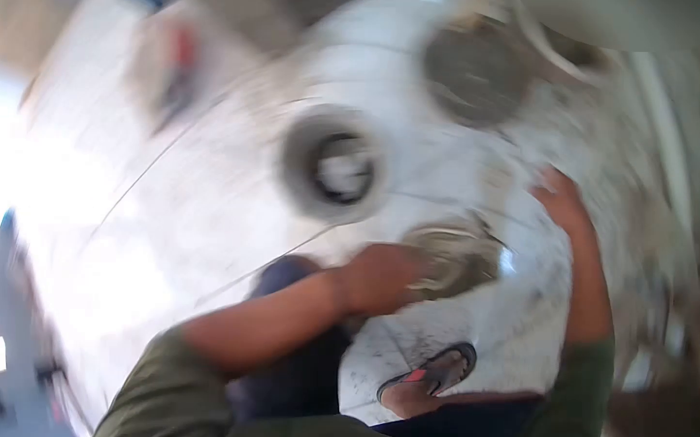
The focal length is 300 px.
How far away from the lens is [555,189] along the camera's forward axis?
1.324 feet

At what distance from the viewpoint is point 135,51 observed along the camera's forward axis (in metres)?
0.699

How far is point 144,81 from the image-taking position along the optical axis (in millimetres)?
752

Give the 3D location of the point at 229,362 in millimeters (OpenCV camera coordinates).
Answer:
(-131, 166, 289)

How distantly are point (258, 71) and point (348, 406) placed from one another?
3.280ft

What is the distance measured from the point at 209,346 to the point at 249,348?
0.146 ft

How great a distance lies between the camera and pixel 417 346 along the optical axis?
701mm

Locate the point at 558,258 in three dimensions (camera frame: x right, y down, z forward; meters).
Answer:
(0.524, 0.113, 0.613)

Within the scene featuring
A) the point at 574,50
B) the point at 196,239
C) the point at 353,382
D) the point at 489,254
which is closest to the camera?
the point at 574,50

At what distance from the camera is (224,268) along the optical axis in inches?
31.76

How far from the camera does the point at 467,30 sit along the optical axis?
1.649ft

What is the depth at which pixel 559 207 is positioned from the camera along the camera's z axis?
0.386m

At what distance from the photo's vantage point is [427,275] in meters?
0.679

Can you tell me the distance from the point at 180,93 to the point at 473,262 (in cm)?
95.6

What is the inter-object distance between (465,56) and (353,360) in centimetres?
78.3

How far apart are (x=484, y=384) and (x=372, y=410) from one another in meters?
0.322

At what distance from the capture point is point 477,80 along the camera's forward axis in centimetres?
56.9

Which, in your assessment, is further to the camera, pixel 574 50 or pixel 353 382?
pixel 353 382

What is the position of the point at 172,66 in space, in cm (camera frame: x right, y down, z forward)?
(-54.4, -46.0, 71.2)

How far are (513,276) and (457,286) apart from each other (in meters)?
0.147

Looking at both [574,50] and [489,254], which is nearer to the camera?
[574,50]

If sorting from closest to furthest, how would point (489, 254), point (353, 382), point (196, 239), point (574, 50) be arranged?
point (574, 50) < point (489, 254) < point (353, 382) < point (196, 239)
